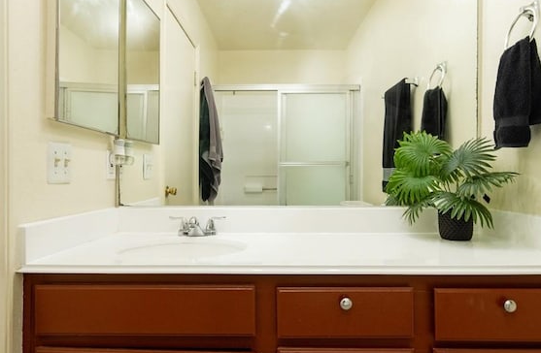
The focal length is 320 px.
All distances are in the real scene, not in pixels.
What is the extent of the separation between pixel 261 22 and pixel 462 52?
0.83 meters

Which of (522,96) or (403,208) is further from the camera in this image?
(403,208)

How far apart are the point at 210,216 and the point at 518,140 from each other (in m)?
1.08

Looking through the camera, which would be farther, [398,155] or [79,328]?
[398,155]

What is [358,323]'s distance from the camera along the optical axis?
0.78 meters

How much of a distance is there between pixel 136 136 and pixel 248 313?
92 centimetres

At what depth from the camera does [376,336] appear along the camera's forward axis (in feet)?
2.56

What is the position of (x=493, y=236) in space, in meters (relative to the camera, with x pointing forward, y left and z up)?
(1.20, -0.83, -0.22)

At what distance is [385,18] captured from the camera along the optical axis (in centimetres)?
140

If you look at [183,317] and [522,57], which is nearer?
[183,317]

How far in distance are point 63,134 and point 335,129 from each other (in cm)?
98

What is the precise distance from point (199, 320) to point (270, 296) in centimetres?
19

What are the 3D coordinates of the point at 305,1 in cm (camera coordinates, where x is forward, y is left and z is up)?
(135, -14, 73)

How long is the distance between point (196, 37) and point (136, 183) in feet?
2.25

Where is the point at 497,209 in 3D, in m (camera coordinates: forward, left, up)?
(1.22, -0.85, -0.13)

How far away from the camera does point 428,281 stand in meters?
0.80

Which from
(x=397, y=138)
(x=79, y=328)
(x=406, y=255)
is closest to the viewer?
(x=79, y=328)

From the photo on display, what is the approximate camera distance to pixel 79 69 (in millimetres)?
1009

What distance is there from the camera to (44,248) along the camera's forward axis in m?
0.85

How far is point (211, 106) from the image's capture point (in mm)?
1349

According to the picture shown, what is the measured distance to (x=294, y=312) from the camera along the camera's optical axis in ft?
2.56

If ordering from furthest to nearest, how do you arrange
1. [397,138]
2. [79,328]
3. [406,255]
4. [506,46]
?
[397,138]
[506,46]
[406,255]
[79,328]

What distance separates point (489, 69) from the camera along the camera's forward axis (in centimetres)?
125
